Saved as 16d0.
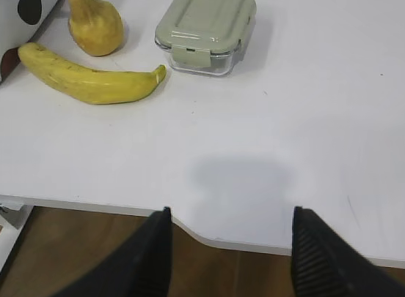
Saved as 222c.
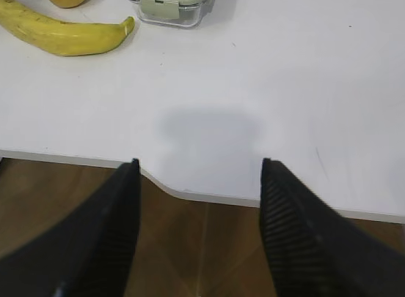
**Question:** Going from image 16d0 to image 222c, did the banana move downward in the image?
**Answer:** no

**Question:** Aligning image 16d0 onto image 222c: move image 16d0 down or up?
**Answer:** up

